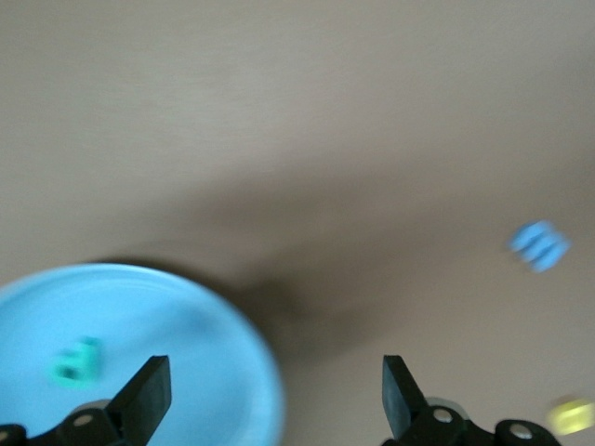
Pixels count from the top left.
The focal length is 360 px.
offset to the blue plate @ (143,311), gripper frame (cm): 8.8 to the left, 0.4 up, 6.0 forward
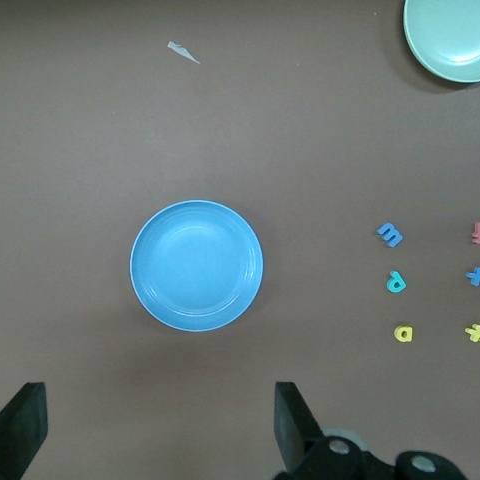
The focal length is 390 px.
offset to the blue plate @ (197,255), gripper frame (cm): 2.7 to the right, 0.8 up, 43.0 forward
